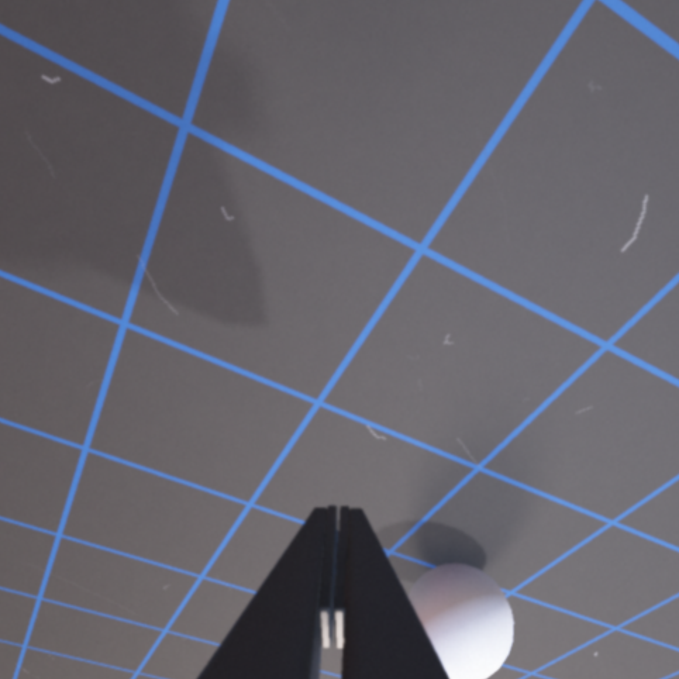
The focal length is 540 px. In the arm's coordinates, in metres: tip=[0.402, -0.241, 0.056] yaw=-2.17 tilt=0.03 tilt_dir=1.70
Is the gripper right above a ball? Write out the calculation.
Ball: at (464, 619)
Going straight down, the gripper lands at: (351, 388)
Gap right in the image ≈ 0.039 m
Gap up in the image ≈ -0.077 m
Image right, in the arm's axes = (cos(yaw), sin(yaw)) = (cos(-2.17), sin(-2.17)) = (-0.564, -0.826)
Image up, in the arm's axes = (-sin(yaw), cos(yaw)) = (0.826, -0.564)
Move = gap right × image right + gap up × image up = 0.039 × (-0.564, -0.826) + (-0.077) × (0.826, -0.564) = (-0.086, 0.011) m
Goal = tip + move = (0.402, -0.241) + (-0.086, 0.011) = (0.316, -0.230) m
Length of the move = √((-0.086)² + 0.011²) = 0.087 m
Lined up (within 0.02 m)? 0.087 ≥ 0.02, so no
